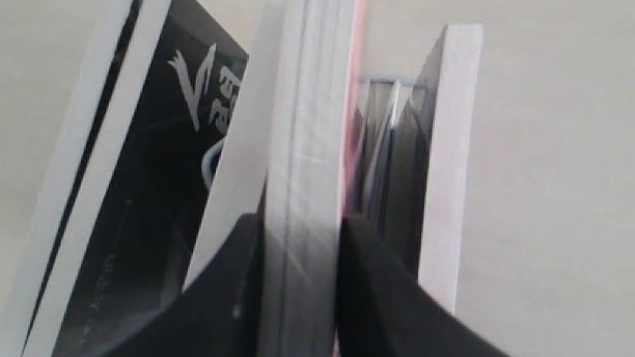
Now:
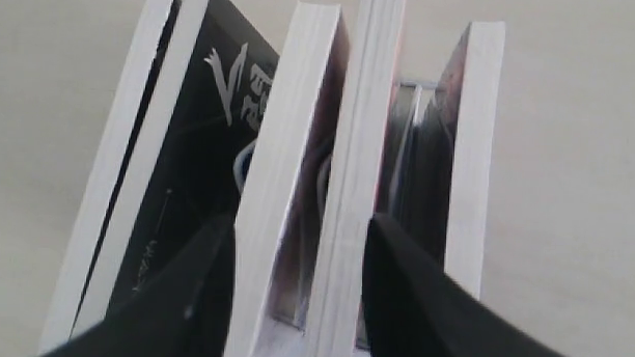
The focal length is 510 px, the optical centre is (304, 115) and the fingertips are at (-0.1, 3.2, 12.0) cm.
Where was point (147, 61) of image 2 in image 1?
[105, 64]
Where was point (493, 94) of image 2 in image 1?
[469, 100]
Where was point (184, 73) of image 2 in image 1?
[144, 76]
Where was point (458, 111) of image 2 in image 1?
[433, 116]
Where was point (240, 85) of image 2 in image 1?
[208, 88]
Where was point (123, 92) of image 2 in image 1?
[78, 98]
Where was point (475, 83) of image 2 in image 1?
[451, 88]
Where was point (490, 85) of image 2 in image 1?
[466, 90]
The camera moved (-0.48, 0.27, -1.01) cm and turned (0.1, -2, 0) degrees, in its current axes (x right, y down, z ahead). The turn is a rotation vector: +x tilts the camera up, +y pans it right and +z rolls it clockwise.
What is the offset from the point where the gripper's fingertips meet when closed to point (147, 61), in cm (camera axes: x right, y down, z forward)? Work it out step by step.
In image 1: (105, 64)
Lens distortion: small
Corrected for the turn = (105, 64) rotated by (-0.1, 2, 0) degrees = (125, 66)
Shift in x = 125 - 147 = -22 px
Pixels from centre = 125 - 304 = -179 px
Depth = (focal length * move right - pixels from centre * move ahead) / shift = (510 * (-0.48) - (-179) * (-1.01)) / (-22) = (-244.8 - 180.79) / (-22) = -425.59 / (-22) = 19.3 cm
Right of the camera = (x - centre x) * depth / focal length = (147 - 304) * 19.3 / 510 = -5.9 cm
Down from the camera = (y - centre y) * depth / focal length = (61 - 115) * 19.3 / 510 = -2.0 cm
Offset = (right, down, depth) - fingertips = (-5.9, -2.0, 19.3) - (-0.1, 3.2, 12.0) = (-5.8, -5.2, 7.3) cm
Between the fingers? no
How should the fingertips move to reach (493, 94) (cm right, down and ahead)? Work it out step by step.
In image 1: (469, 100)
Lens distortion: small
Corrected for the turn = (469, 100) rotated by (-0.1, 2, 0) degrees = (489, 101)
Shift in y = 101 - 94 = 7 px, too small to triangulate
Depth ≈ 17.3 cm
Right of the camera = (x - centre x) * depth / focal length = (493 - 304) * 17.3 / 510 = 6.4 cm
Down from the camera = (y - centre y) * depth / focal length = (94 - 115) * 17.3 / 510 = -0.7 cm
Offset = (right, down, depth) - fingertips = (6.4, -0.7, 17.3) - (-0.1, 3.2, 12.0) = (6.5, -3.9, 5.3) cm
Between the fingers? no
